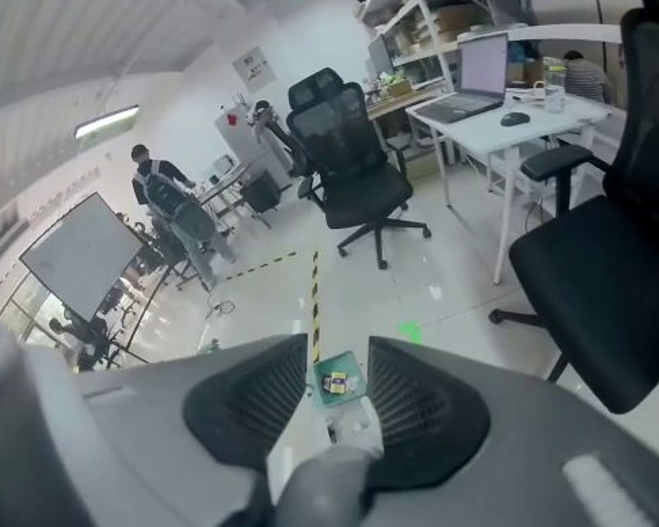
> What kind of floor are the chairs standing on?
They are on a shiny, pale floor with black and yellow striped tape on it.
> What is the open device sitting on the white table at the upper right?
It is a laptop computer.
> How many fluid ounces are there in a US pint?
There are 16 US fluid ounces in a US pint.
> Tell me which of the spot at pixel (228,96) and the spot at pixel (338,401) sits nearer to the lens.
spot at pixel (338,401)
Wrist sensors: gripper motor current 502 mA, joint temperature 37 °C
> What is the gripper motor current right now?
502 mA
> Find which of the spot at pixel (471,352) and the spot at pixel (254,218) lies farther from the camera.
spot at pixel (254,218)
> nearer the camera? the point at (339,381) or the spot at pixel (313,50)
point at (339,381)
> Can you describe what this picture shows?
Seen past a gripper's dark ribbed fingers, a bright room holds black office chairs, a white table with electronics on it, a small green bin on the floor, and a person standing with a backpack on the left.
